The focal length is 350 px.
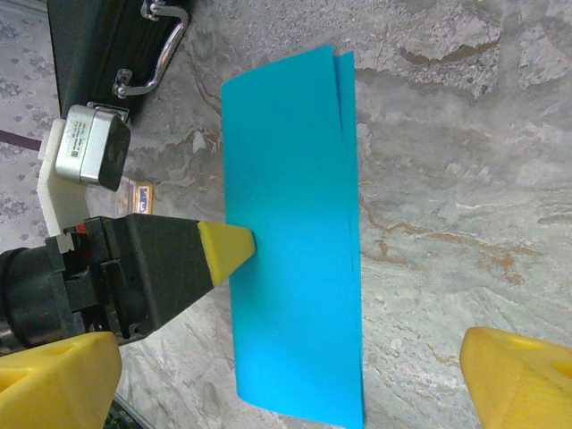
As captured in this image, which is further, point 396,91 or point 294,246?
point 294,246

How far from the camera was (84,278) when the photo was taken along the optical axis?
0.162m

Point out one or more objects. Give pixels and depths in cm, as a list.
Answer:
- small printed card [142, 196]: 36.7 cm
- black case [99, 46]: 29.6 cm
- long strip [290, 242]: 20.1 cm

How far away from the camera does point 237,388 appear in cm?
25.0

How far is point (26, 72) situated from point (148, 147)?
1.722ft

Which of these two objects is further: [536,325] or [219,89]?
[219,89]

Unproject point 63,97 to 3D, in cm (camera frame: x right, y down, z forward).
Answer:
(-23.6, -12.3, 36.3)

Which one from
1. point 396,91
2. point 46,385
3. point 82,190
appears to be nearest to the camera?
point 46,385

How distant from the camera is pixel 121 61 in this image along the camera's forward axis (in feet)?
1.036

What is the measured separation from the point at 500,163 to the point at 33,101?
2.748ft

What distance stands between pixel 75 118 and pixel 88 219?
5.3cm

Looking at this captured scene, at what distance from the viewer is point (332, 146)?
182 mm

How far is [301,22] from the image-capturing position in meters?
0.199

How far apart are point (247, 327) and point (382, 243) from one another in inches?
4.57

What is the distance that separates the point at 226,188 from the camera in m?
0.243

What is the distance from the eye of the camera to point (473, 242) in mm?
135

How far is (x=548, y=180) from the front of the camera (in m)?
0.116

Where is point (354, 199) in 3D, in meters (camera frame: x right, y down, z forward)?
(0.034, -0.008, 0.175)
